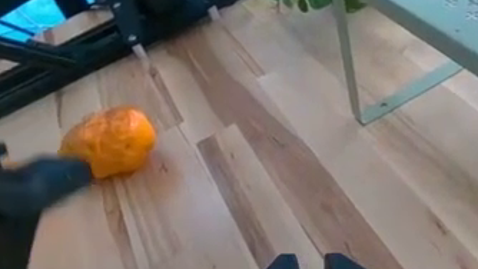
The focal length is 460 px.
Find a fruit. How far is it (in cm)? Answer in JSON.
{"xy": [112, 139], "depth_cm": 41.6}
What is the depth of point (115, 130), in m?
0.417
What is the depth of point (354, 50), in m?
0.481
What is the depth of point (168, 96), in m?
0.519
